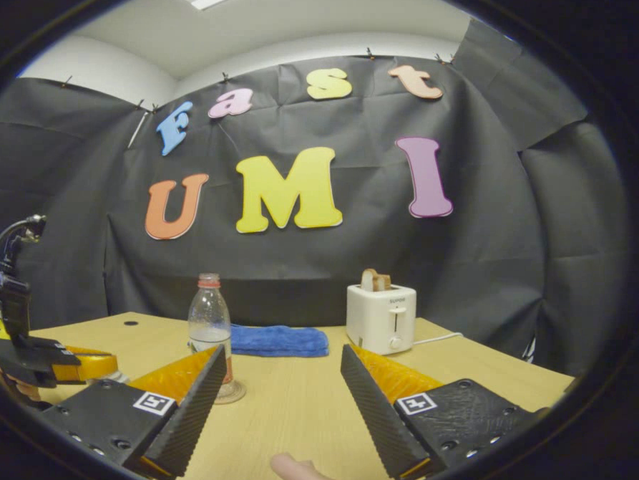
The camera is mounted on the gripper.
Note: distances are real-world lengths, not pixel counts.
the spot at pixel (217, 216) → the spot at pixel (135, 132) length = 43.5 inches
est. distance the spot at pixel (467, 266) to the spot at pixel (198, 370) = 28.9 inches
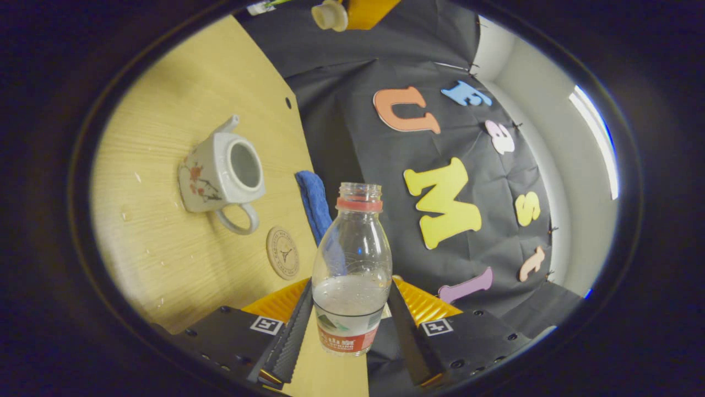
the spot at pixel (455, 144) → the spot at pixel (293, 261) length = 35.9 inches
est. distance the spot at pixel (245, 146) to the spot at pixel (460, 117) = 44.5 inches
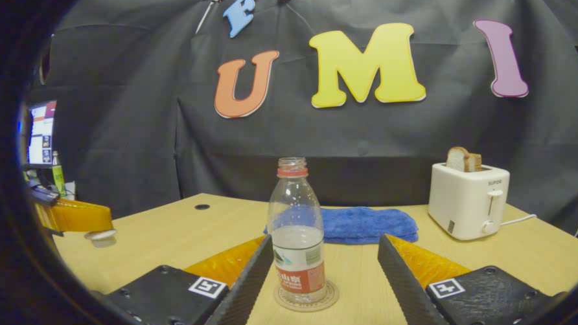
the spot at pixel (355, 276) → the spot at pixel (329, 50) length = 29.0 inches
est. distance the spot at pixel (339, 317) to the spot at pixel (318, 142) = 22.8 inches
